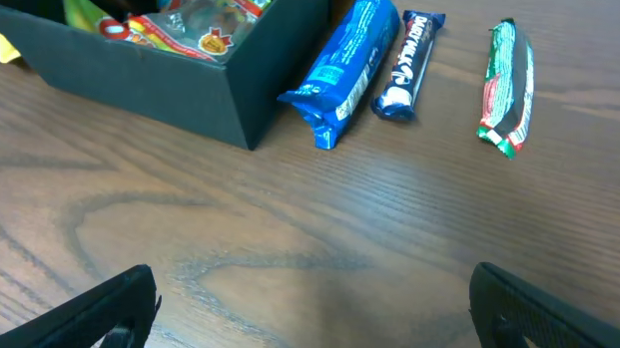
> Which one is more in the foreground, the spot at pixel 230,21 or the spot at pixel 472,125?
the spot at pixel 472,125
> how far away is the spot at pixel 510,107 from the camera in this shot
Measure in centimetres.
23.4 centimeters
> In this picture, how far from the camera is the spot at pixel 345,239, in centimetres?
20.5 centimeters
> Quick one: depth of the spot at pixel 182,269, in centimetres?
19.7 centimeters
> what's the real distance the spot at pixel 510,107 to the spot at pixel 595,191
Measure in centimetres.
7.9 centimeters
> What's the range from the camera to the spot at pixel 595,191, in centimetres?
22.0 centimeters
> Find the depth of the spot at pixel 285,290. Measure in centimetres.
18.9 centimeters
